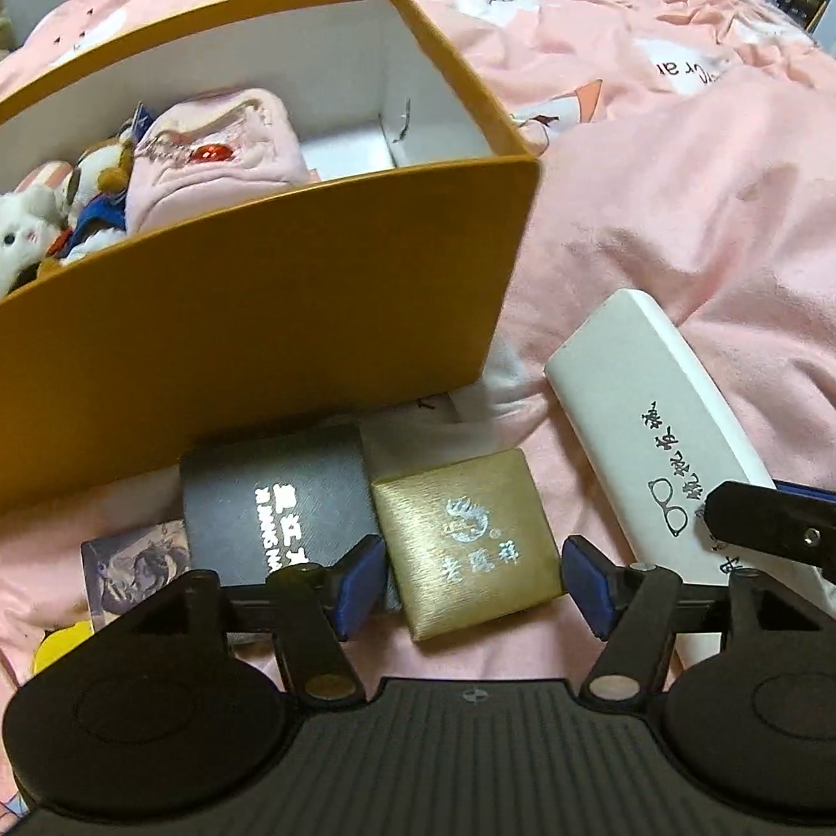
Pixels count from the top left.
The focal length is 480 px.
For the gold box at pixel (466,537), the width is 2.1 inches.
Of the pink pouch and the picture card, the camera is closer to the picture card.
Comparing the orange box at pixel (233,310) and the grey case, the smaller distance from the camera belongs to the orange box.
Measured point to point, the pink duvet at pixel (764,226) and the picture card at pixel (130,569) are 10.9 inches apart.
